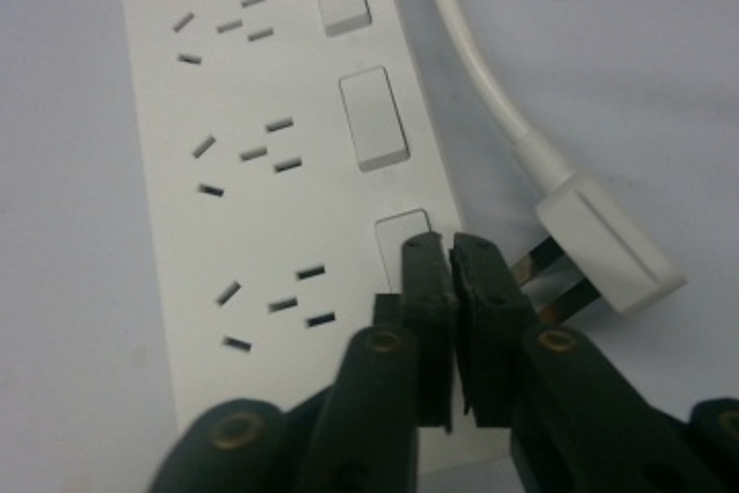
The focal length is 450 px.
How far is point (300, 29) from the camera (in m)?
0.134
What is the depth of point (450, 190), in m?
0.118
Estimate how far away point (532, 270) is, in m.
0.120
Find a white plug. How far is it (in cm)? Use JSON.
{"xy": [610, 241], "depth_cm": 10.1}
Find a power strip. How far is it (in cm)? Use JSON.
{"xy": [249, 206], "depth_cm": 12.4}
